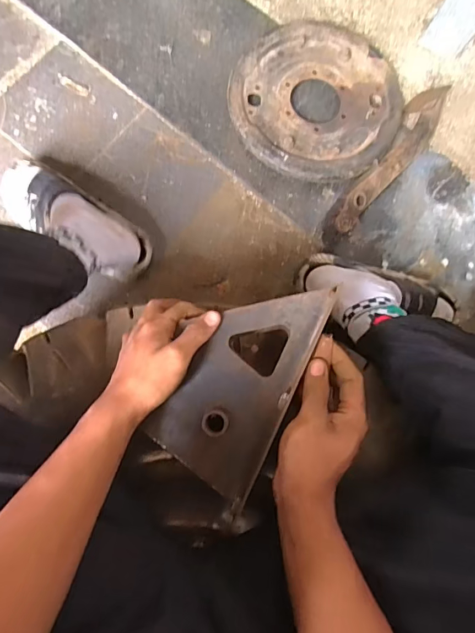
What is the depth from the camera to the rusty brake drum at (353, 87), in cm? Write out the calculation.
Edges: (227, 101), (403, 102)
True size across the line of sight ~ 30.8 cm
Size in the image = sqrt((403 - 227)**2 + (102 - 101)**2) = 176 px
Focal length ~ 440 px
Depth = focal length * true size / size in the image = 440 * 30.8 / 176 = 77.0 cm
